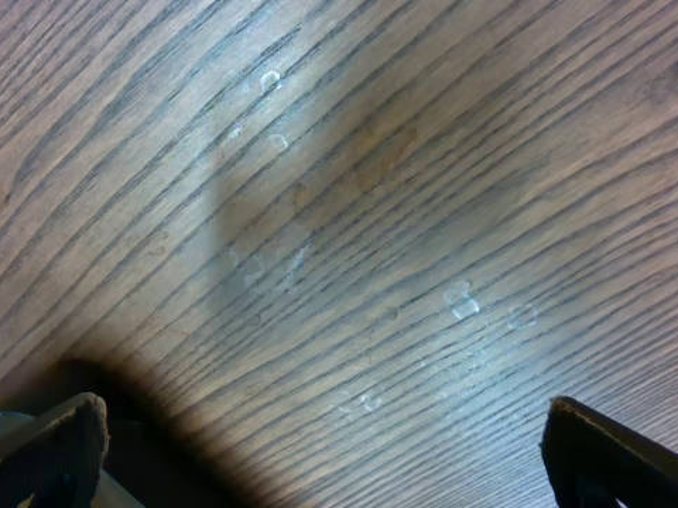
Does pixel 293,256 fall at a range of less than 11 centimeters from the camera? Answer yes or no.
no

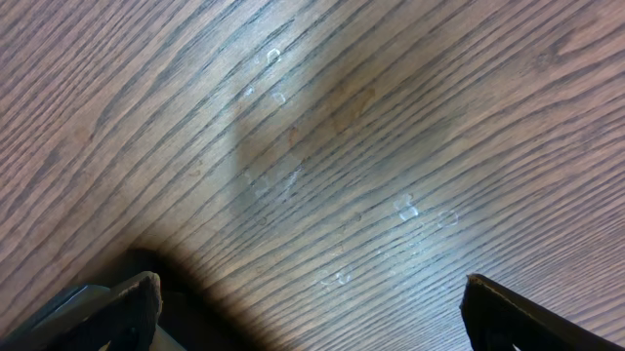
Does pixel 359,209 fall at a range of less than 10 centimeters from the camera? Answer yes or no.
no

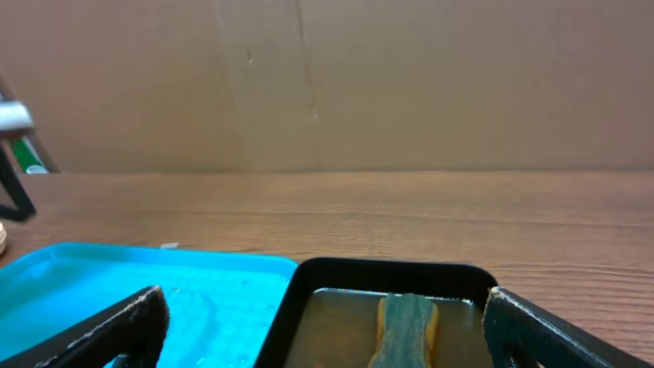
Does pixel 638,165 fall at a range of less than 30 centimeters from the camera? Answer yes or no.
no

